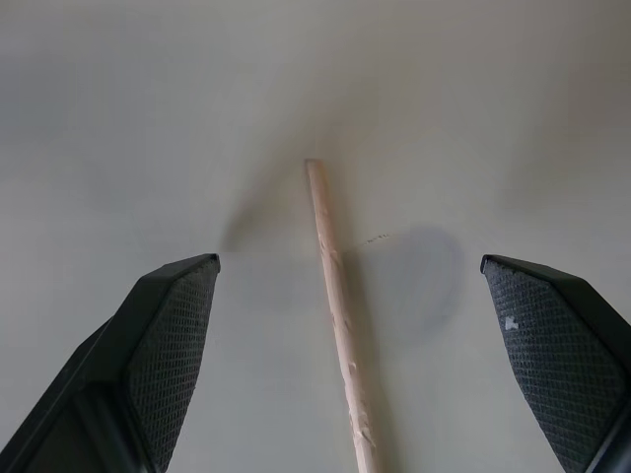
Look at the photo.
How far would I have to move to get from the spot at (264, 186) to the spot at (393, 234) in a straight line, in mm?
36

depth check: the spot at (595, 308) vs the spot at (426, 400), which is farther
spot at (426, 400)

Can you tell how far the spot at (264, 186) is from the camera, in mm?
101

The spot at (393, 234) vs the spot at (587, 387): is the first one farther from the camera? Reply YES or NO.
YES

How far into the scene is the spot at (442, 171), counting from the camera, in mm?
105

How much distance lies between the spot at (458, 209) and the spot at (587, 387), point to point, in mm?
53

camera to the spot at (458, 209) distance pls
Report lengths in mm.
105

What's the 3D distance the spot at (426, 400) to the spot at (595, 308), in mm?
50

